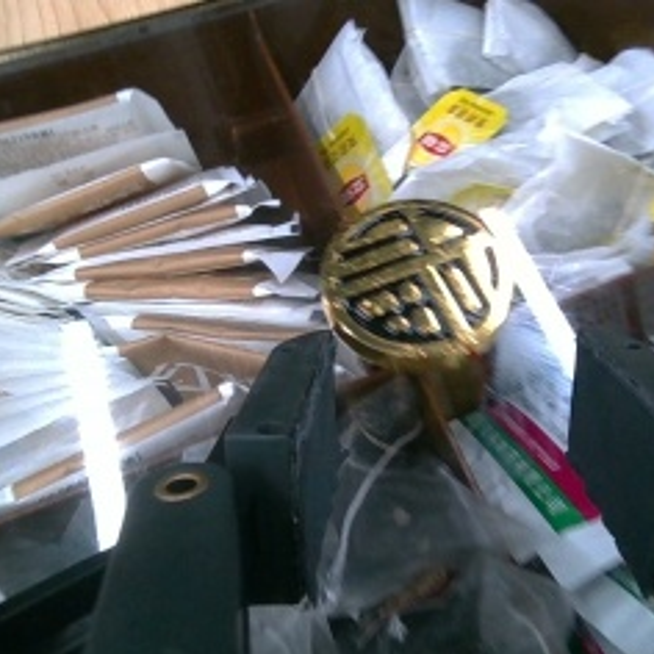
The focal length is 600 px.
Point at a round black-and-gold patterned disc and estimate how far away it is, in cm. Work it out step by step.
Location: (419, 284)
Endpoints: (325, 285), (511, 285)
Apparent size = 511 - 325 = 186 px
Physical size ≈ 3.6 cm
Distance from the camera = focal length · physical size / apparent size = 600 · 3.6 / 186 = 11.6 cm
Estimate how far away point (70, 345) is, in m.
0.132
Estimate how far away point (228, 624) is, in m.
0.049
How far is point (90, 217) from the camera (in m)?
0.168
